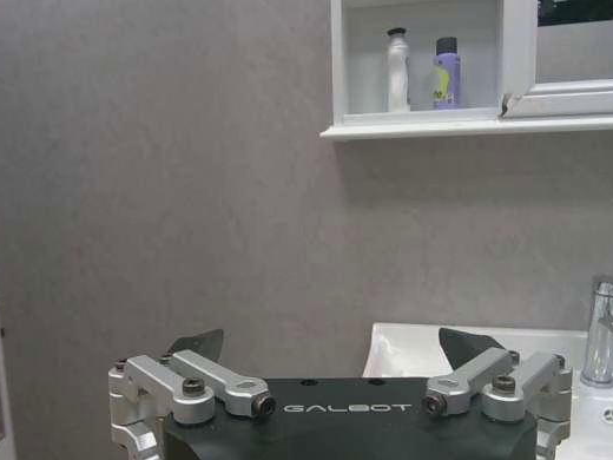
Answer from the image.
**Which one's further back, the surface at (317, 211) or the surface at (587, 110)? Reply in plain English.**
The surface at (317, 211).

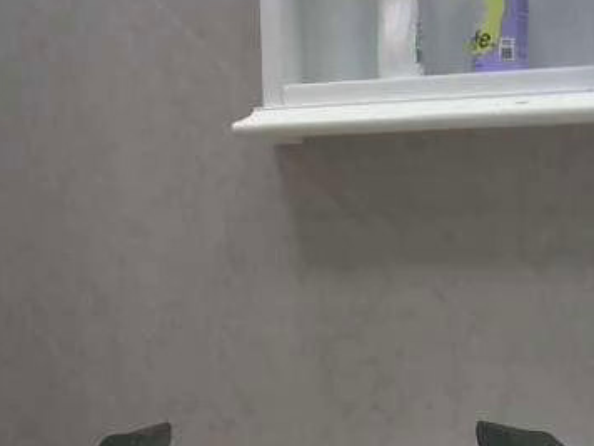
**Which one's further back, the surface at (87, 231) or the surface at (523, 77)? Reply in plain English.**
The surface at (87, 231).

